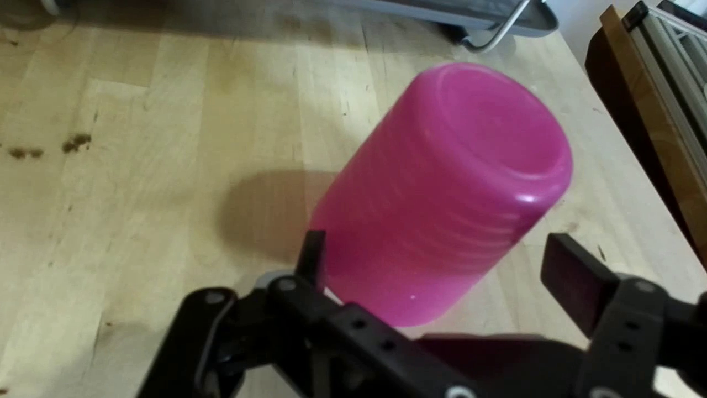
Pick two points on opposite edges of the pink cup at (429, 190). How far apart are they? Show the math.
Actual span ≈ 6.0 cm
Opposite edges: (371, 134), (500, 257)
Span in pixels = √((500 - 371)² + (257 - 134)²) = 178 px
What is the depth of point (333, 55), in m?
0.250
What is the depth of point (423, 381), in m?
0.072
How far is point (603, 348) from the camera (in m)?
0.083
